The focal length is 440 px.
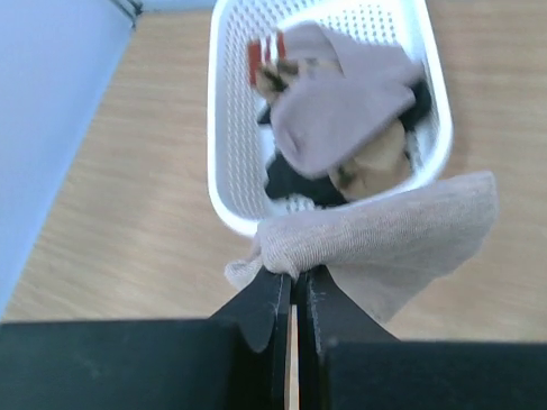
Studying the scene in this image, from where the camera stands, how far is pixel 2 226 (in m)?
0.717

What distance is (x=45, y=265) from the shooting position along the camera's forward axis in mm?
660

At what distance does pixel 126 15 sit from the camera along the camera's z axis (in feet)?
2.709

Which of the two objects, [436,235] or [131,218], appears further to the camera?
[131,218]

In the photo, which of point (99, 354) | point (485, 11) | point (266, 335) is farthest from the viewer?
point (485, 11)

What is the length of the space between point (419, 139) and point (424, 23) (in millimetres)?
111

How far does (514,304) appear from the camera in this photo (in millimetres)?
359

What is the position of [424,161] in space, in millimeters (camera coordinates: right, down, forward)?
(152, -44, 434)

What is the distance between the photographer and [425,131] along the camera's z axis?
0.436m

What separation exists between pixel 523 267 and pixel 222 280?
0.310 m

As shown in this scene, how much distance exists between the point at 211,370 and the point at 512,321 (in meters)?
0.393

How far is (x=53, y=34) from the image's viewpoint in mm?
728

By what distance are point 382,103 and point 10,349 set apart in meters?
0.388

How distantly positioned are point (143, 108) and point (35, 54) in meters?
0.200

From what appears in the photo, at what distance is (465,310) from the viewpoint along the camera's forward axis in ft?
1.234

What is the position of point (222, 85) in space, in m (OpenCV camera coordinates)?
(-0.057, -0.136, 0.507)

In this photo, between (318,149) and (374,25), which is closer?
(318,149)

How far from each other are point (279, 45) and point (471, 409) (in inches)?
21.94

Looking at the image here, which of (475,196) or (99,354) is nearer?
(99,354)

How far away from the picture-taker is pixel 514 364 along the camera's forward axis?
31 mm

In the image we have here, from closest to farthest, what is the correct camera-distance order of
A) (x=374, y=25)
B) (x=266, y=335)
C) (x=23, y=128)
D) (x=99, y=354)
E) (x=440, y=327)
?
(x=99, y=354), (x=266, y=335), (x=440, y=327), (x=374, y=25), (x=23, y=128)

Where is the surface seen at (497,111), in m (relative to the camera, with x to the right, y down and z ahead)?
(0.222, -0.093, 0.421)

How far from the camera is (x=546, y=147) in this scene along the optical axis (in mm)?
389
